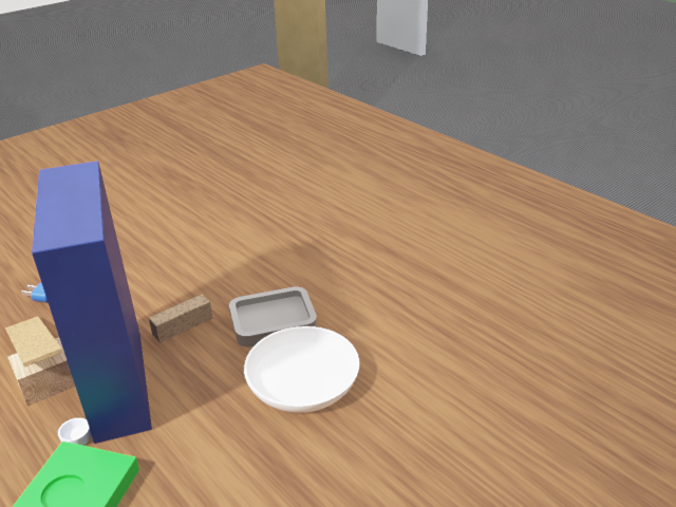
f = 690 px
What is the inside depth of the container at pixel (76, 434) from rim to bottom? approximately 1.1cm
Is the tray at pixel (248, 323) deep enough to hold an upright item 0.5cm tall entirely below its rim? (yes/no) yes
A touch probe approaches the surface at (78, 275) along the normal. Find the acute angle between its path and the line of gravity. approximately 90°
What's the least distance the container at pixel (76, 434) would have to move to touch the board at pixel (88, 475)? approximately 0.4cm
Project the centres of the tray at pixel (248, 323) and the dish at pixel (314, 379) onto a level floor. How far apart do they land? approximately 11.2cm
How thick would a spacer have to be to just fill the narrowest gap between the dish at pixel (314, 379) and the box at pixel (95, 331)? approximately 10.9cm
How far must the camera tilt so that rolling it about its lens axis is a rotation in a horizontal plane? approximately 56°
